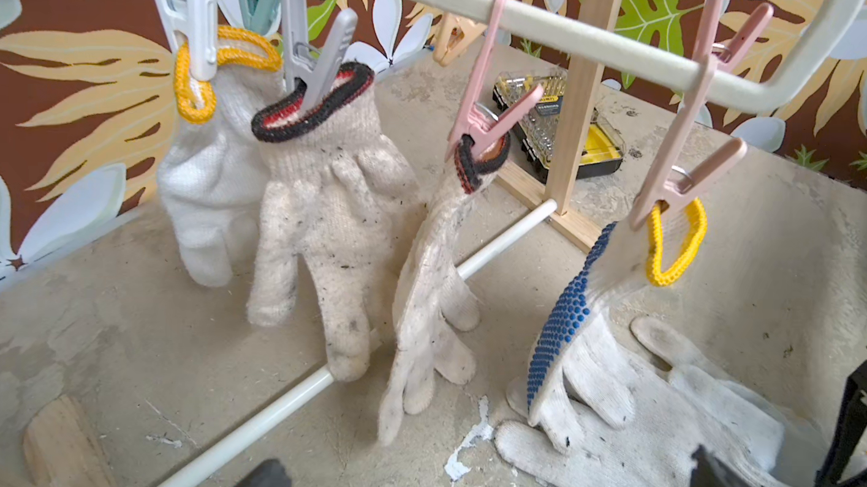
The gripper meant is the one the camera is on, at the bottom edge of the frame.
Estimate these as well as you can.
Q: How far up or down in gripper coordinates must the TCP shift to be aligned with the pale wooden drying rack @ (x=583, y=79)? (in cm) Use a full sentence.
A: The gripper's vertical error to the pale wooden drying rack @ (x=583, y=79), expressed in its own frame, is 5.1 cm up.
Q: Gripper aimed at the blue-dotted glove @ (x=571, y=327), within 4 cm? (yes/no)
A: no
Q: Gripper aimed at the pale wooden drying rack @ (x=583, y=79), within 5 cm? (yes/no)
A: no
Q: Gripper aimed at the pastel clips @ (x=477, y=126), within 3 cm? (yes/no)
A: no
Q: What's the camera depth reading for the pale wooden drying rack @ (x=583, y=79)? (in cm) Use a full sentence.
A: The distance between the lens and the pale wooden drying rack @ (x=583, y=79) is 34.4 cm.
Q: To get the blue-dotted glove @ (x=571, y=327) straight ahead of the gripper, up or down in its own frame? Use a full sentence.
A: In the tool frame, the vertical direction toward the blue-dotted glove @ (x=571, y=327) is down.
